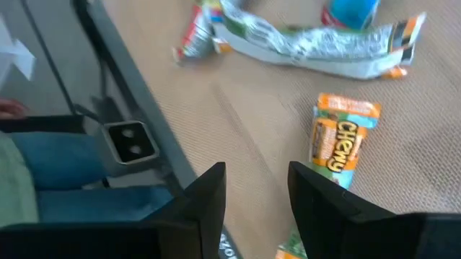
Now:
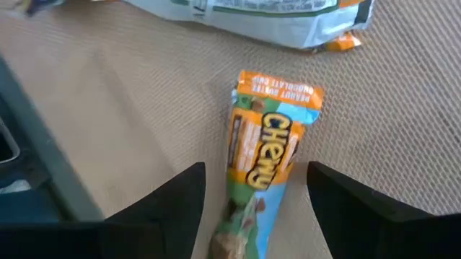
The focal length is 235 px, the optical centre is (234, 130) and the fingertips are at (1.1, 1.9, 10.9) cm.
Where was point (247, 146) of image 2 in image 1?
[326, 142]
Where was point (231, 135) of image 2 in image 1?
[315, 136]
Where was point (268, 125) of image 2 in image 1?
[340, 128]
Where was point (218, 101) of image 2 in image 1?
[301, 114]
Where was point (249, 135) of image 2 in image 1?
[327, 135]
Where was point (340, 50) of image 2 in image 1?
[391, 78]
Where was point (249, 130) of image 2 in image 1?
[328, 132]
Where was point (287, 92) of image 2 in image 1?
[354, 107]
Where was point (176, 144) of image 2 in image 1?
[268, 143]
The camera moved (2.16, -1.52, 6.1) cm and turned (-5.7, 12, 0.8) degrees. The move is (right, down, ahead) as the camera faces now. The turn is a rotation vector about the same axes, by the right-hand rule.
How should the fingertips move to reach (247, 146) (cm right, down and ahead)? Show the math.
Match in image 1: (326, 142)
Lens distortion: small
Without the rotation = (326, 142) rotated by (5.7, -12, -0.8) degrees = (273, 118)
Disparity in y = 118 - 146 = -28 px
Pixels from centre = 118 - 130 = -12 px
Depth = (focal length * move down - pixels from centre * move ahead) / disparity = (235 * (-1.52) - (-12) * 6.1) / (-28) = (-357.2 - (-73.2)) / (-28) = -284 / (-28) = 10.1 cm
Right of the camera = (x - centre x) * depth / focal length = (247 - 234) * 10.1 / 235 = 0.6 cm
Down from the camera = (y - centre y) * depth / focal length = (146 - 130) * 10.1 / 235 = 0.7 cm
From the fingertips = (right, down, depth) - fingertips = (0.6, 0.7, 10.1) - (1.1, 1.9, 10.9) = (-0.5, -1.2, -0.8) cm
Between the fingers? maybe
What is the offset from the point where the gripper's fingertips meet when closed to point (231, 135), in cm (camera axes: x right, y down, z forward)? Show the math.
Match in image 1: (315, 136)
Lens distortion: small
Without the rotation = (315, 136) rotated by (5.7, -12, -0.8) degrees = (263, 112)
Disparity in x = 263 - 231 = 32 px
Pixels from centre = 263 - 234 = 29 px
Depth = (focal length * move right - pixels from centre * move ahead) / disparity = (235 * 2.16 - 29 * 6.1) / 32 = (507.6 - 176.9) / 32 = 330.7 / 32 = 10.3 cm
Right of the camera = (x - centre x) * depth / focal length = (231 - 234) * 10.3 / 235 = -0.1 cm
Down from the camera = (y - centre y) * depth / focal length = (135 - 130) * 10.3 / 235 = 0.2 cm
From the fingertips = (right, down, depth) - fingertips = (-0.1, 0.2, 10.3) - (1.1, 1.9, 10.9) = (-1.2, -1.7, -0.6) cm
Between the fingers? maybe
